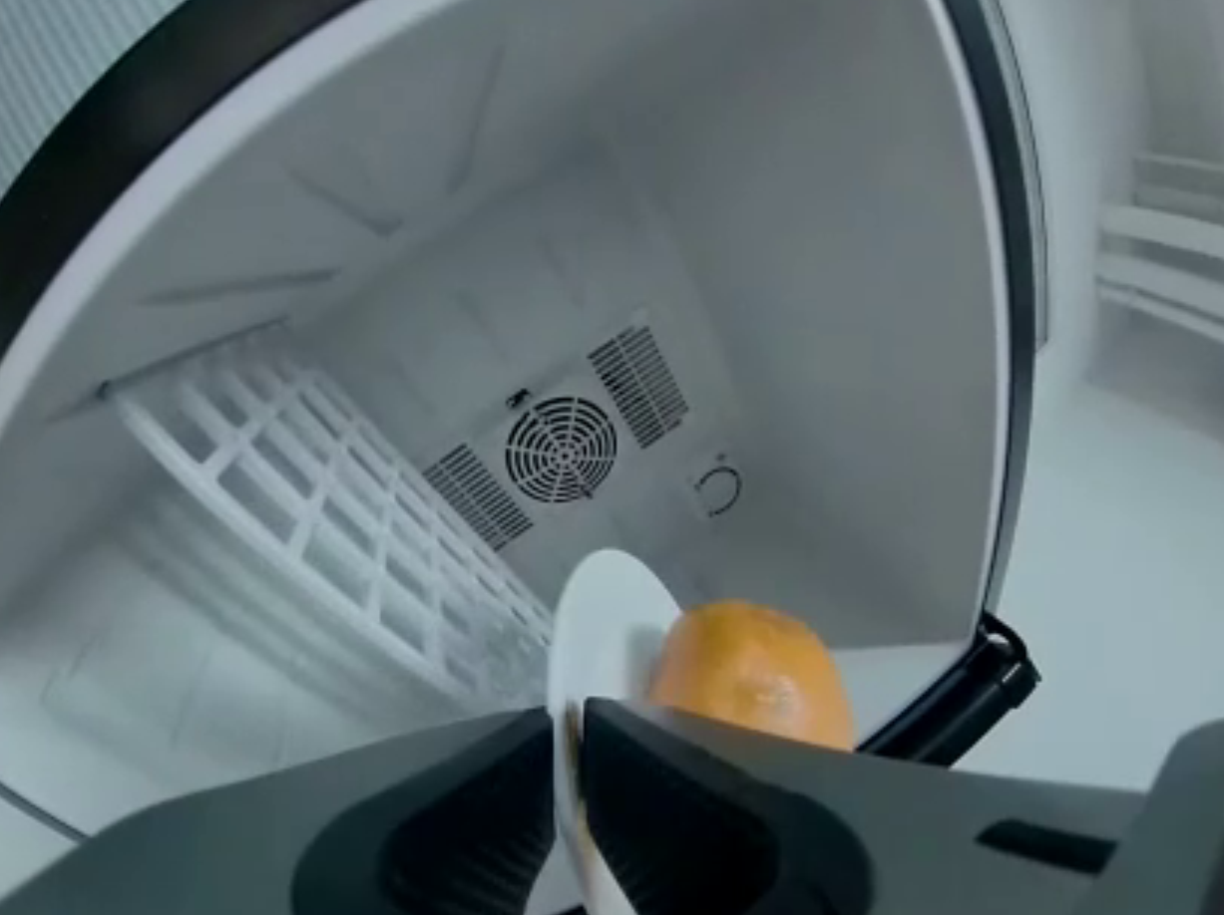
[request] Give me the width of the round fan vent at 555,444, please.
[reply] 7.5 centimetres
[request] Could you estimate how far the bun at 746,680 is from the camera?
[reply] 12.6 centimetres
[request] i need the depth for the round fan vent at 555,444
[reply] 30.1 centimetres
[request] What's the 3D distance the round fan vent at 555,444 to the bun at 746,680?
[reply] 20.6 centimetres
